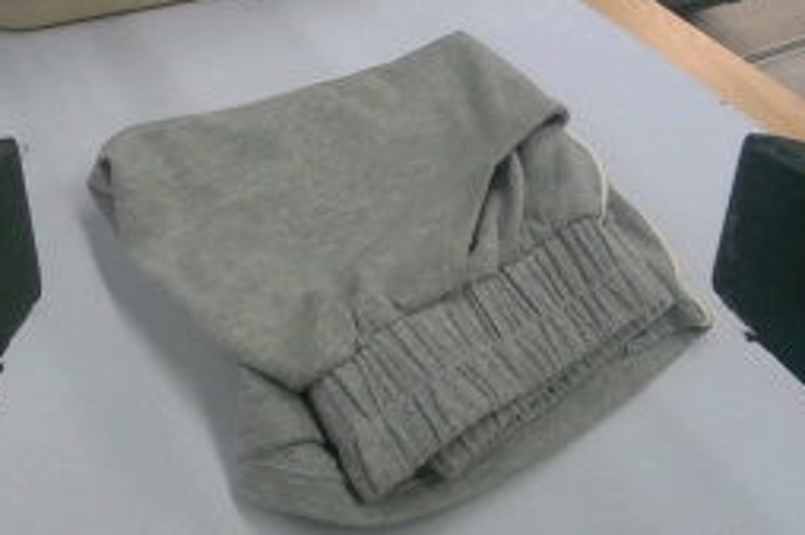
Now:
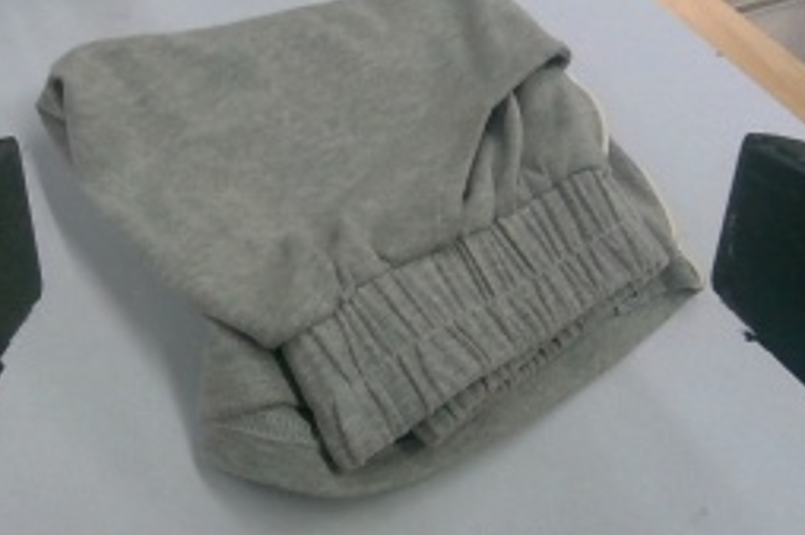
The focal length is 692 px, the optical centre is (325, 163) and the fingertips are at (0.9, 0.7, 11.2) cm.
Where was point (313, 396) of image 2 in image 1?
[336, 433]
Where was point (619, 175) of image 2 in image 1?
[621, 222]
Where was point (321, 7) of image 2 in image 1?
[337, 83]
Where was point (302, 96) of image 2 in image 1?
[322, 164]
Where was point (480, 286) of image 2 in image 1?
[487, 329]
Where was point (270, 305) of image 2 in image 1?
[296, 351]
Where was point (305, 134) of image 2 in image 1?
[326, 198]
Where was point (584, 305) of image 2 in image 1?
[589, 344]
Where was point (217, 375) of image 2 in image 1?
[250, 416]
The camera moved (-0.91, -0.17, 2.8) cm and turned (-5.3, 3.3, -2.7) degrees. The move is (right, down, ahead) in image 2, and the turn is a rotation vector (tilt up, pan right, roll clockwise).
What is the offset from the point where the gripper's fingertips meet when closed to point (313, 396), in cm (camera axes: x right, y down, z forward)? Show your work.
Same point in image 1: (336, 433)
Lens distortion: small
With the camera's turn undone = (336, 433) rotated by (5.3, -3.3, 2.7) degrees = (286, 361)
Shift in y = 361 − 396 = -35 px
Pixels from centre = 361 − 163 = 198 px
Depth = (focal length × move down − pixels from centre × move ahead) ÷ shift = (692 × (-0.17) − 198 × 2.8) ÷ (-35) = (-117.64 − 554.4) ÷ (-35) = -672.04 ÷ (-35) = 19.2 cm
Right of the camera = (x − centre x) × depth ÷ focal length = (313 − 325) × 19.2 ÷ 692 = -0.3 cm
Down from the camera = (y − centre y) × depth ÷ focal length = (396 − 163) × 19.2 ÷ 692 = 6.5 cm
From the fingertips = (right, down, depth) − fingertips = (-0.3, 6.5, 19.2) − (0.9, 0.7, 11.2) = (-1.2, 5.8, 8.0) cm
Between the fingers? no
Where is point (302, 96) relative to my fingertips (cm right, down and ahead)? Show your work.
Same point in image 1: (322, 164)
Lens distortion: small
With the camera's turn undone = (322, 164) rotated by (5.3, -3.3, 2.7) degrees = (283, 99)
Shift in x = 283 − 302 = -19 px
Pixels from centre = 283 − 325 = -42 px
Depth = (focal length × move right − pixels from centre × move ahead) ÷ shift = (692 × (-0.91) − (-42) × 2.8) ÷ (-19) = (-629.72 − (-117.6)) ÷ (-19) = -512.12 ÷ (-19) = 27.0 cm
Right of the camera = (x − centre x) × depth ÷ focal length = (302 − 325) × 27.0 ÷ 692 = -0.9 cm
Down from the camera = (y − centre y) × depth ÷ focal length = (96 − 163) × 27.0 ÷ 692 = -2.6 cm
From the fingertips = (right, down, depth) − fingertips = (-0.9, -2.6, 27.0) − (0.9, 0.7, 11.2) = (-1.8, -3.3, 15.8) cm
Between the fingers? no
